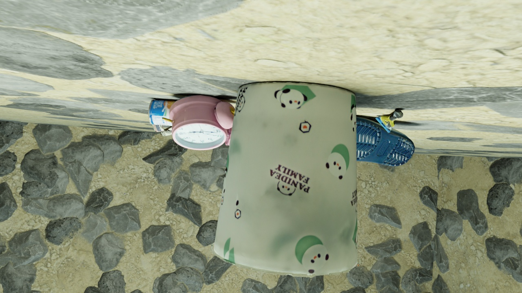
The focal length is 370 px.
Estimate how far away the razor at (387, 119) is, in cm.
73.2
